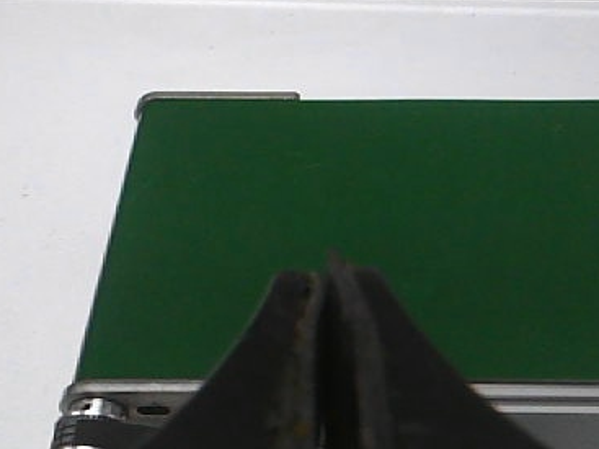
straight-line distance the surface at [222, 262] to the surface at [320, 217] - 4.6 cm
straight-line distance the surface at [578, 168] to the surface at [141, 31] - 31.5 cm
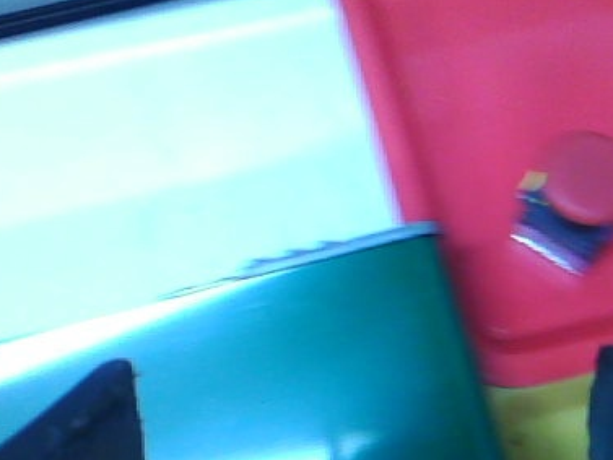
straight-line distance the surface at [86, 429] to the surface at [200, 306] - 21.7 cm
straight-line distance the surface at [41, 377] to the surface at [228, 348] - 7.0 cm
